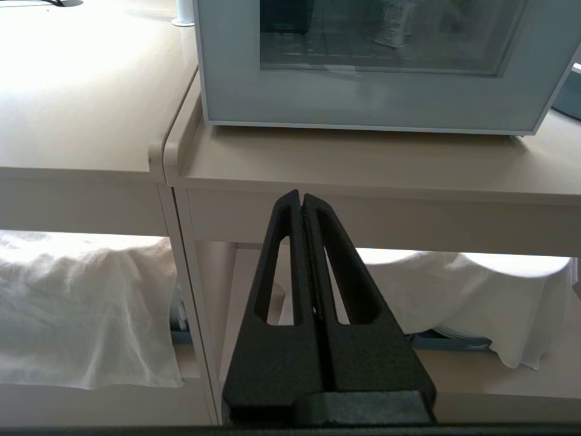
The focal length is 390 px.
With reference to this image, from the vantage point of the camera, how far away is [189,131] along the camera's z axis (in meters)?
0.431

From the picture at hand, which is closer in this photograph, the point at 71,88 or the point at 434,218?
the point at 434,218

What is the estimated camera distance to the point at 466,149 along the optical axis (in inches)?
18.31

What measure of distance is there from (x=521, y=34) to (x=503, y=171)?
13.5cm

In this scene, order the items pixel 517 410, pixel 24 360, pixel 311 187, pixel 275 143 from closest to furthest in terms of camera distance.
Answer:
pixel 311 187 → pixel 275 143 → pixel 24 360 → pixel 517 410

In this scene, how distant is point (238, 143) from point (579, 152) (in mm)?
393

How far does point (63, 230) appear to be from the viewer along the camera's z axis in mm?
458

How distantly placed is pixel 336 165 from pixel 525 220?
0.697 feet

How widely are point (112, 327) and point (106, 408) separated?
237 millimetres

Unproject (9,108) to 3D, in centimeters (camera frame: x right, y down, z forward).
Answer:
(-35.6, -13.9, 48.4)

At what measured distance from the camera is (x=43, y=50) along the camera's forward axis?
629 millimetres

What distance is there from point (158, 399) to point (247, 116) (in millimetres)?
631

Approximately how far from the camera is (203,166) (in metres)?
0.415

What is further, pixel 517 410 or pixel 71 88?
pixel 517 410

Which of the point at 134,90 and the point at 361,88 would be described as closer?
the point at 361,88

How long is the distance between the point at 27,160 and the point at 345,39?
13.95 inches

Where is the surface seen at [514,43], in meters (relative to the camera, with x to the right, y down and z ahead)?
(0.221, -0.173, 0.407)

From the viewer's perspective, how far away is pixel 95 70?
57.8cm

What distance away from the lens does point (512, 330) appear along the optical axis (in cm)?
71.0

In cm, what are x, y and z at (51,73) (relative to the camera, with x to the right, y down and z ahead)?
(-35.2, -21.2, 56.5)

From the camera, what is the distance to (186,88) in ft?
1.603

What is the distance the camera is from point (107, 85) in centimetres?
54.4

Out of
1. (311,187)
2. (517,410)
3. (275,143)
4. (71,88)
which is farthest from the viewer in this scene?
(517,410)
